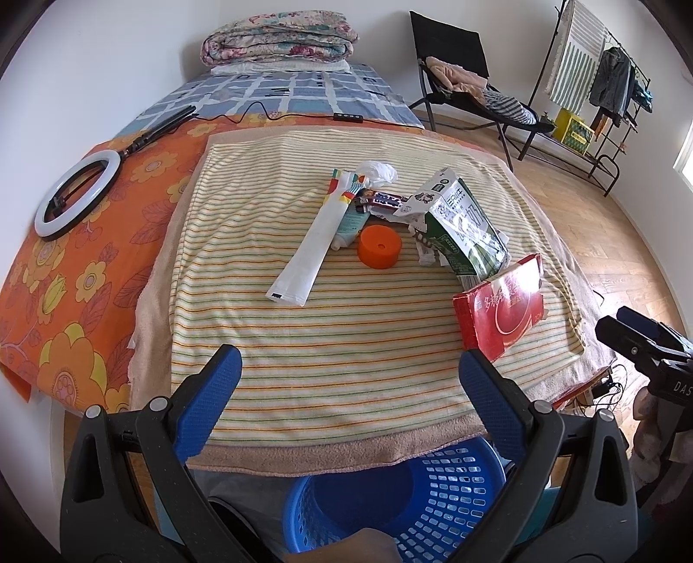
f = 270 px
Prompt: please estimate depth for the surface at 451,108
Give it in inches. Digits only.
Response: 62.6

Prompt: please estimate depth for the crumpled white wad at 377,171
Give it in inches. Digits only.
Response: 13.5

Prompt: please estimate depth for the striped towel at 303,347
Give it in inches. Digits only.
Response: 8.9

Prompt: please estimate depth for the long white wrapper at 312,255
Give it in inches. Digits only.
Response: 10.3

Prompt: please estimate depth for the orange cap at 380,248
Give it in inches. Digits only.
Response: 10.9

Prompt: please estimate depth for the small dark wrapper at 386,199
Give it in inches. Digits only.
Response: 12.7

